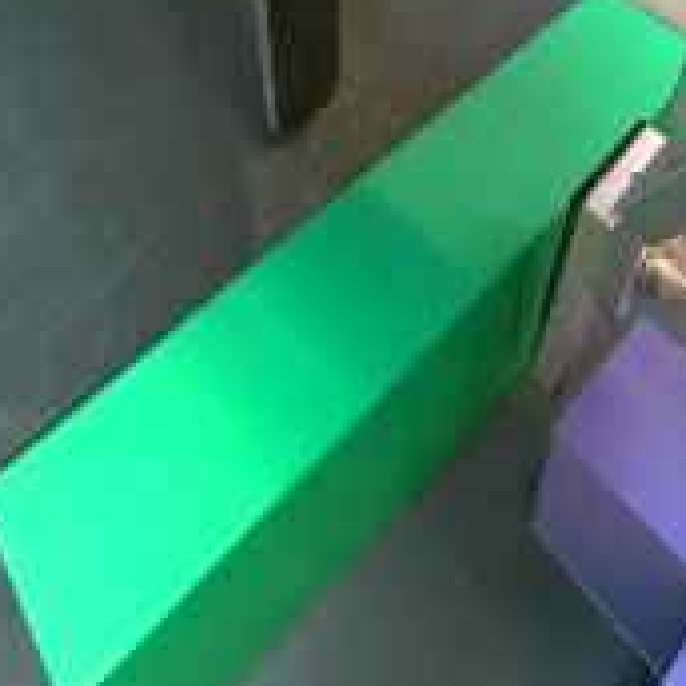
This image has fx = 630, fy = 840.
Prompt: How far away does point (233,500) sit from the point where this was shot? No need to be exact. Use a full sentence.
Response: Relative to the camera, point (233,500) sits at a depth of 11 cm.

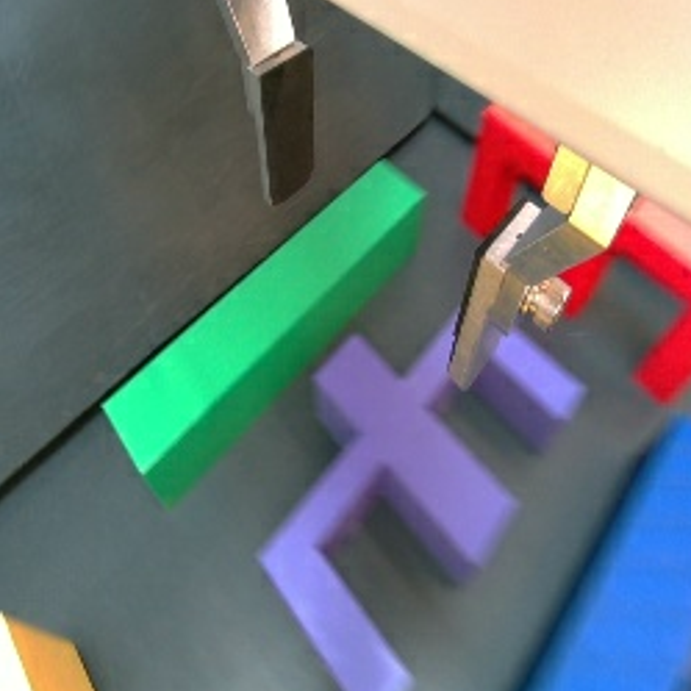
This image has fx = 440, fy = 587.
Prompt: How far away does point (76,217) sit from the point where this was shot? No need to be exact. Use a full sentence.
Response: Relative to the camera, point (76,217) sits at a depth of 23 cm.

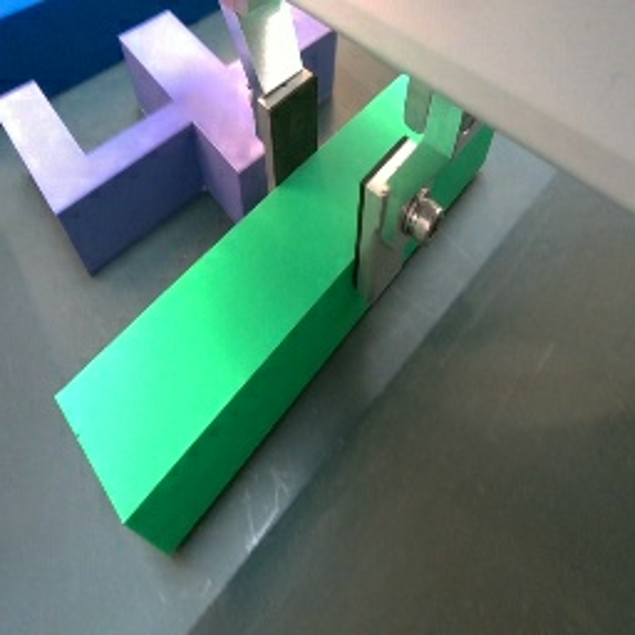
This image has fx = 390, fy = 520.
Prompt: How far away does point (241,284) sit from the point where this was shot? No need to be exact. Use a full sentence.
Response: Relative to the camera, point (241,284) sits at a depth of 14 cm.

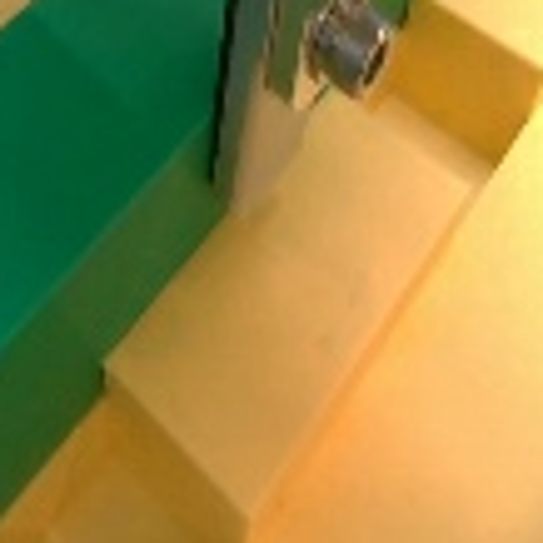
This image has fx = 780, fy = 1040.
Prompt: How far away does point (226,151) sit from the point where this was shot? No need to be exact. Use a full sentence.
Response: Relative to the camera, point (226,151) sits at a depth of 13 cm.

